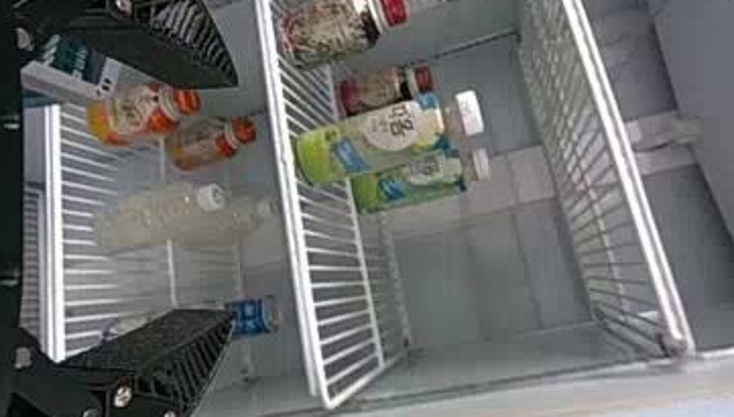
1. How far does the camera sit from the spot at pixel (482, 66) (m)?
Roughly 0.713m.
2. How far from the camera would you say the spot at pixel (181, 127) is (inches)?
27.0in from the camera.
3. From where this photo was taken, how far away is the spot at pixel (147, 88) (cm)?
About 53.8cm from the camera.
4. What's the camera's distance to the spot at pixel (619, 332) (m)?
The camera is 0.511m from the spot at pixel (619, 332).
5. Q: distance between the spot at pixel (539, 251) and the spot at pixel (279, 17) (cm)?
Straight line: 48.5cm.
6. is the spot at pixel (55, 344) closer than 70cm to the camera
Yep.
